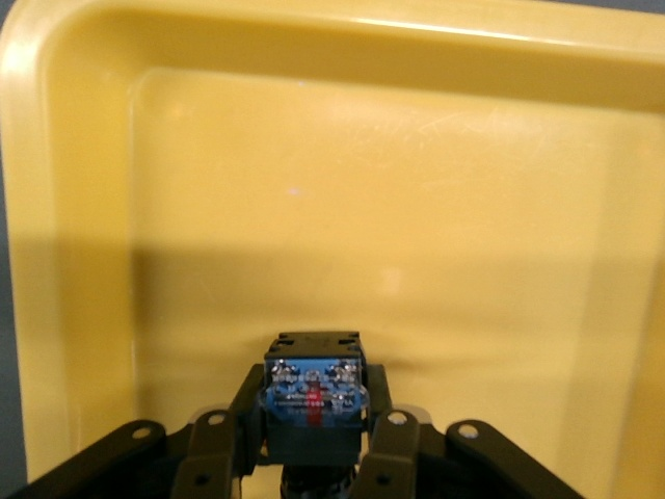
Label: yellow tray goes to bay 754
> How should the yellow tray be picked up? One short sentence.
Grip it firmly by the rim and keep it level.
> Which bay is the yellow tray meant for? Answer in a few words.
Bay 754
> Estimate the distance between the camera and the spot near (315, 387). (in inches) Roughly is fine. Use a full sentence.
The depth at the spot near (315, 387) is 5 inches.
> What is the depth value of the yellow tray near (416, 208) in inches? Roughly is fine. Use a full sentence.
The yellow tray near (416, 208) is at a depth of 6 inches.
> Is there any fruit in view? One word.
No
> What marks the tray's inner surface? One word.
Scratches
